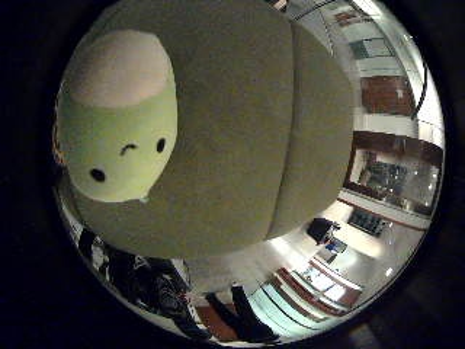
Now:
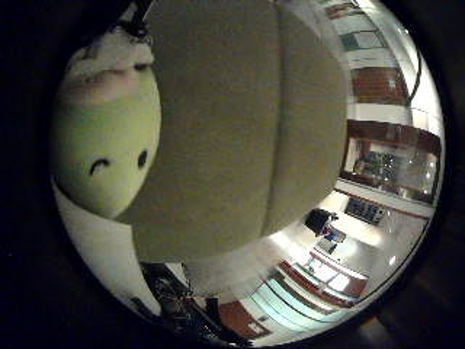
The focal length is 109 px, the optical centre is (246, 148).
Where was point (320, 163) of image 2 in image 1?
[325, 173]
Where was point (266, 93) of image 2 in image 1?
[281, 110]
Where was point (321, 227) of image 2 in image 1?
[323, 236]
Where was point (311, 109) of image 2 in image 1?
[320, 123]
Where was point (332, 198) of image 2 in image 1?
[335, 208]
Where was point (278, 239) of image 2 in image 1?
[278, 245]
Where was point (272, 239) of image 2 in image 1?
[273, 244]
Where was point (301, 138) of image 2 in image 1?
[309, 150]
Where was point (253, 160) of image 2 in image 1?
[266, 169]
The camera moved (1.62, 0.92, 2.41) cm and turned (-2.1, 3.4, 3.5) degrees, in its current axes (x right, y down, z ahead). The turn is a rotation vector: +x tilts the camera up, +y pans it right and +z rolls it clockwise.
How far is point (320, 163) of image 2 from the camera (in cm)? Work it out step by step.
Match in image 1: (325, 173)
Lens distortion: too large to triangulate
Depth by eye ≈ 32.2 cm
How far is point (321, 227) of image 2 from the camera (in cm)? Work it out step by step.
Match in image 1: (323, 236)
Lens distortion: too large to triangulate
Depth by eye ≈ 110.8 cm
